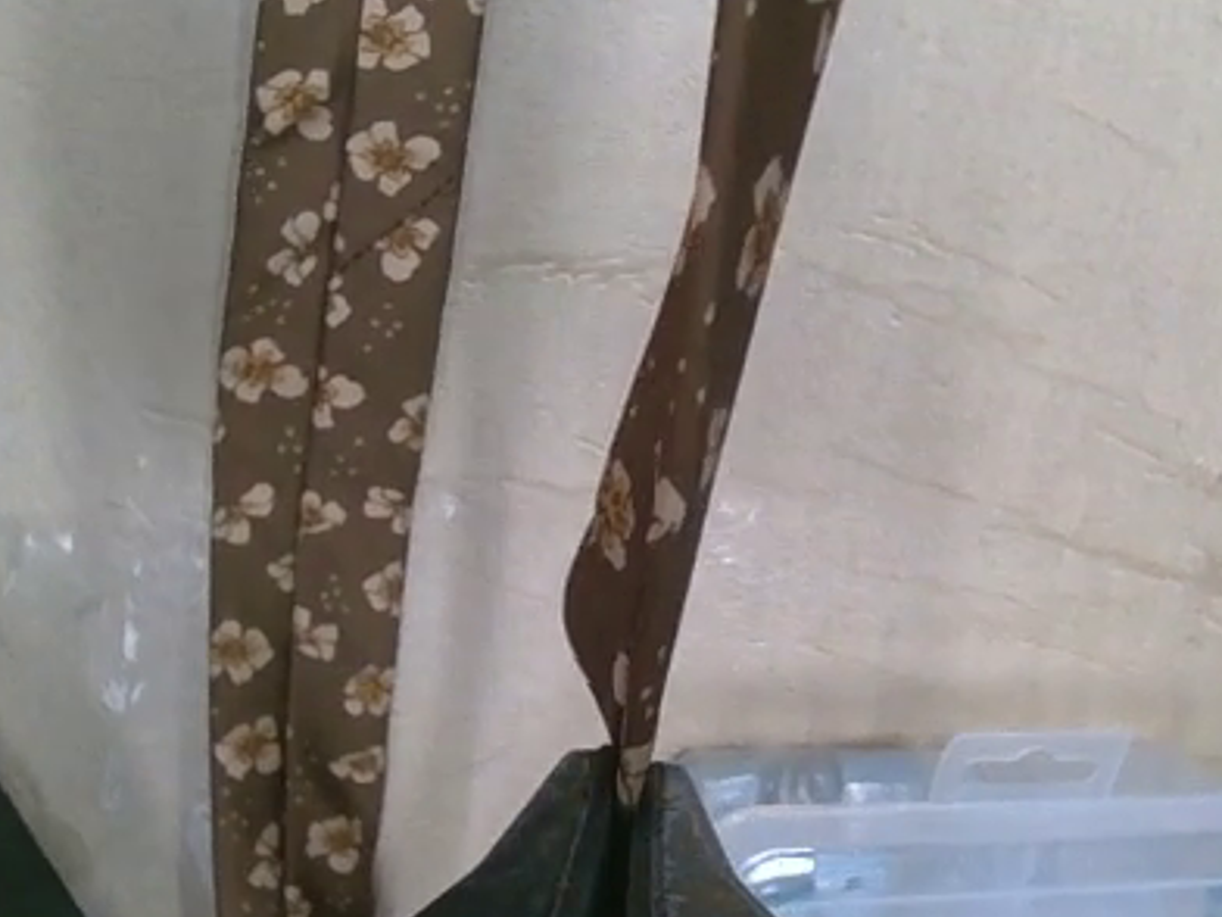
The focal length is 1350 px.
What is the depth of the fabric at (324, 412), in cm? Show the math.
Actual size ≈ 3.4 cm
Edge pixels: (218, 403), (426, 422)
Size in pixels = sqrt((426 - 218)^2 + (422 - 403)^2) = 209 px
Distance = focal length * actual size / size in pixels = 1350 * 3.4 / 209 = 22.0 cm
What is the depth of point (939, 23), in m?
0.241
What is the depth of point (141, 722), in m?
0.240
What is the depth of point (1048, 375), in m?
0.276
